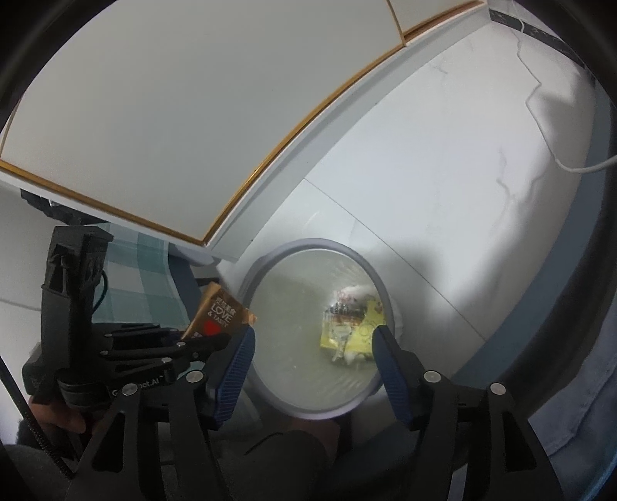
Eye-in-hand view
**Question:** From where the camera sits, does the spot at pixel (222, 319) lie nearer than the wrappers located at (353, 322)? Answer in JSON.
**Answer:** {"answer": true}

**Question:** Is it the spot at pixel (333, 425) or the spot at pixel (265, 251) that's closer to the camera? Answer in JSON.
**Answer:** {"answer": "spot at pixel (333, 425)"}

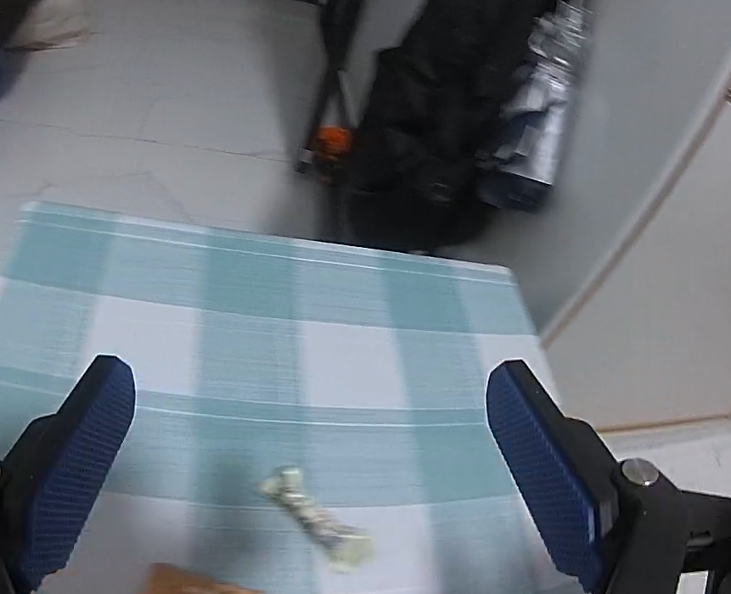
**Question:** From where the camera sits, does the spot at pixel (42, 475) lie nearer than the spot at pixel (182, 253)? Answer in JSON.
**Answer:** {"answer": true}

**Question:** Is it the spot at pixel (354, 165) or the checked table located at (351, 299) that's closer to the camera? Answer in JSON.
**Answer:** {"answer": "checked table located at (351, 299)"}

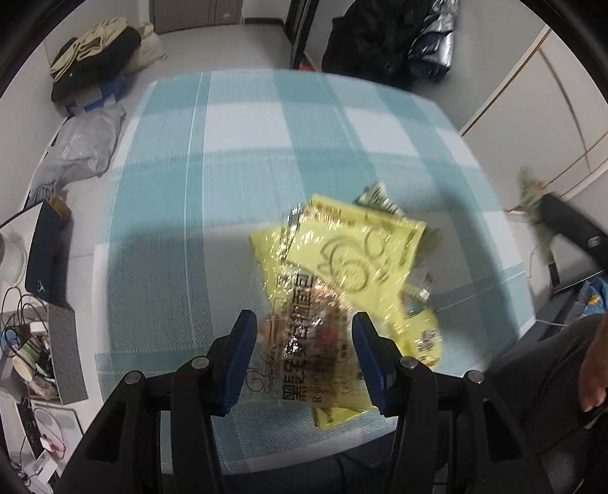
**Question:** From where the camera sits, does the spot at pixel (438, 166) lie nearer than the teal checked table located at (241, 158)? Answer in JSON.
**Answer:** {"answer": false}

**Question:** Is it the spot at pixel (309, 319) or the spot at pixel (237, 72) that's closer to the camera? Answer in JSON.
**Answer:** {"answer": "spot at pixel (309, 319)"}

